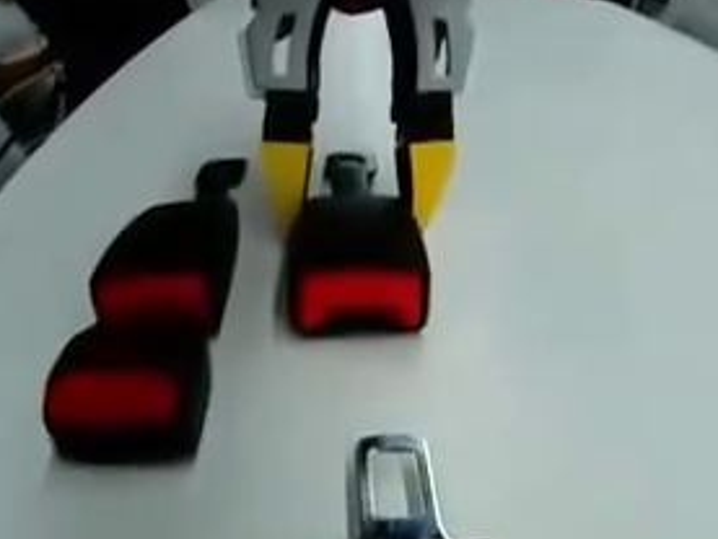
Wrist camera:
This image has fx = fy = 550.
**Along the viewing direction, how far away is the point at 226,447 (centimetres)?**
I'd say 16.9 cm.

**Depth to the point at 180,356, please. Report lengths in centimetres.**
I'd estimate 16.6 cm.

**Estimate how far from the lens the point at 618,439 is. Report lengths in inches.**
Roughly 6.7 in from the viewpoint.

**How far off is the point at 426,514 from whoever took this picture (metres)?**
Looks like 0.144 m.

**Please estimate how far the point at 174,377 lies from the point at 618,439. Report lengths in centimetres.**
~15.0 cm

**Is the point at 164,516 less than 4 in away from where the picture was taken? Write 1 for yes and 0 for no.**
0

